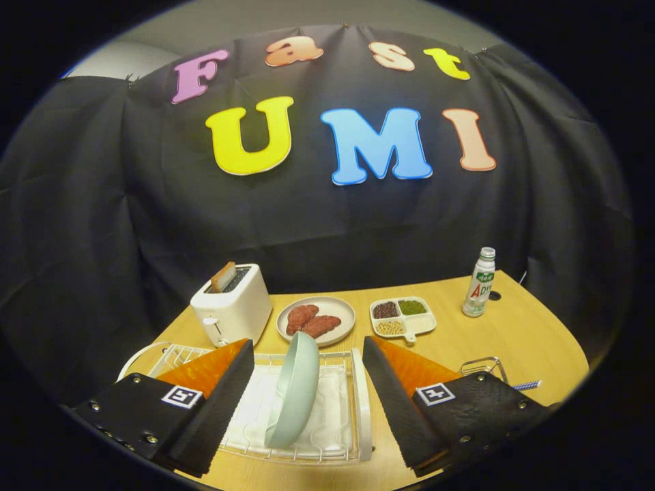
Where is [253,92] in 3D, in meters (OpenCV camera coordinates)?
(-0.244, -0.625, 0.574)

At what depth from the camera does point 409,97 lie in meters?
0.580

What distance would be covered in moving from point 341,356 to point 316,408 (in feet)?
0.383

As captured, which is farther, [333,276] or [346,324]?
[333,276]

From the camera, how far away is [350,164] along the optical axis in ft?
2.146

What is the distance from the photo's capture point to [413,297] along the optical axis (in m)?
0.549

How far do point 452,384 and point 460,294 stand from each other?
59.3 centimetres

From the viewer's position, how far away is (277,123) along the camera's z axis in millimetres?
613

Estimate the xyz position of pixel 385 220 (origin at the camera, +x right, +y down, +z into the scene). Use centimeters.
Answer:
(18.6, -9.3, 70.1)

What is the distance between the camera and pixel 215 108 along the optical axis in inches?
22.90

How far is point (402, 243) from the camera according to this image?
719 millimetres

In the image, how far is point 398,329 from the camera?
43.9cm

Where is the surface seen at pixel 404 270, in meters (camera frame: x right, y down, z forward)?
(0.271, 0.097, 0.744)

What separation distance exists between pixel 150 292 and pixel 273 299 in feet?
2.059

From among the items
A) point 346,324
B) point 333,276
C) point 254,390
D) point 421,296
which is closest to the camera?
point 254,390

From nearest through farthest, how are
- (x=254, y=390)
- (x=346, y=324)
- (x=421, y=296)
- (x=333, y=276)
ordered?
1. (x=254, y=390)
2. (x=346, y=324)
3. (x=421, y=296)
4. (x=333, y=276)

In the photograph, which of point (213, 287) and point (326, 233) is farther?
point (326, 233)

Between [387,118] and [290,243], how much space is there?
0.587 meters

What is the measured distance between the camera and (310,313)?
530 mm

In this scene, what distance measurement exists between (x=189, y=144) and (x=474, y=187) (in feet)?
3.377

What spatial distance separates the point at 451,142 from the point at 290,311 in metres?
0.815

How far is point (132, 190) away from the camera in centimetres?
63.6

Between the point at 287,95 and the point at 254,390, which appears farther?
the point at 287,95
